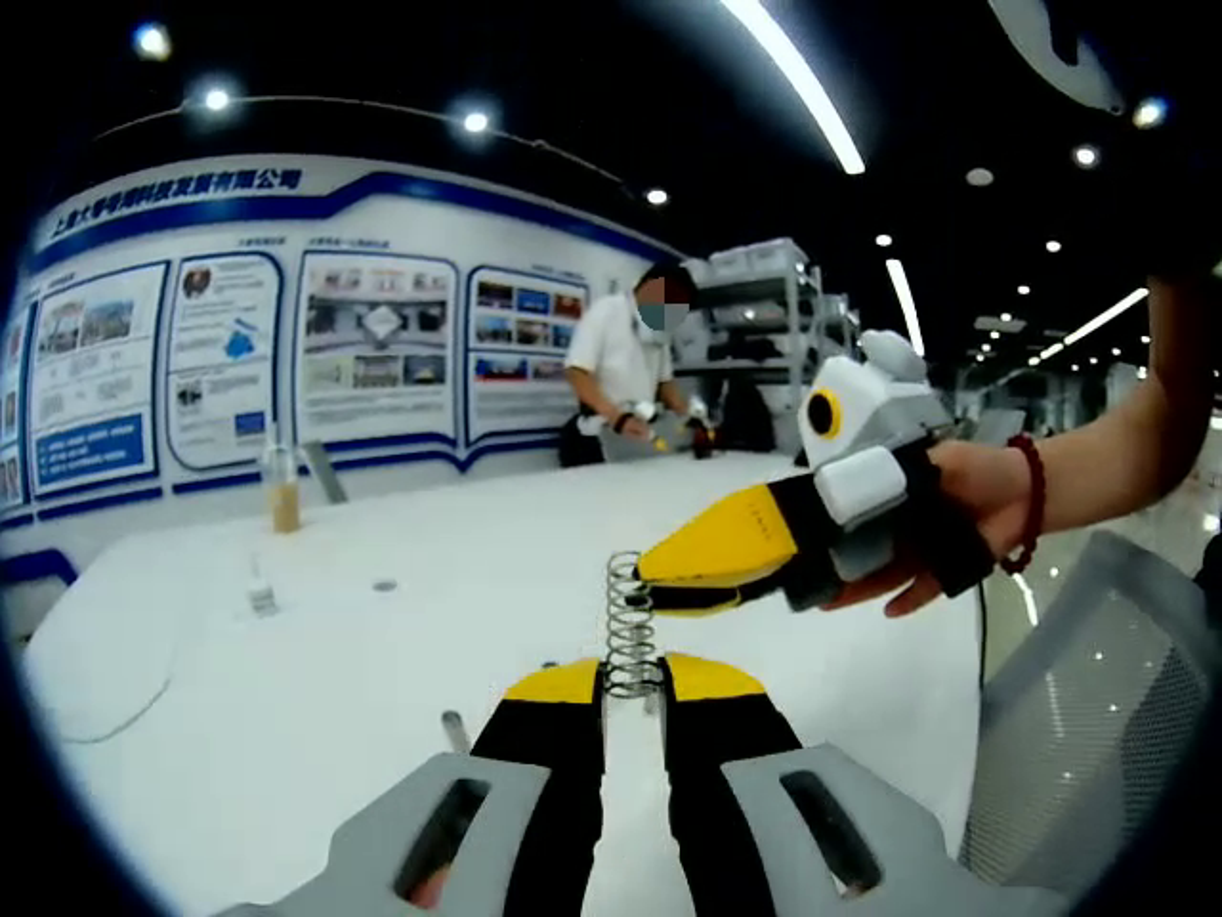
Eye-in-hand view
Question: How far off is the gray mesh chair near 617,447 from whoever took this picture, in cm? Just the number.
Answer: 159.6

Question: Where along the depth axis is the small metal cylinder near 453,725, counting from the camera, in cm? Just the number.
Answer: 16.8

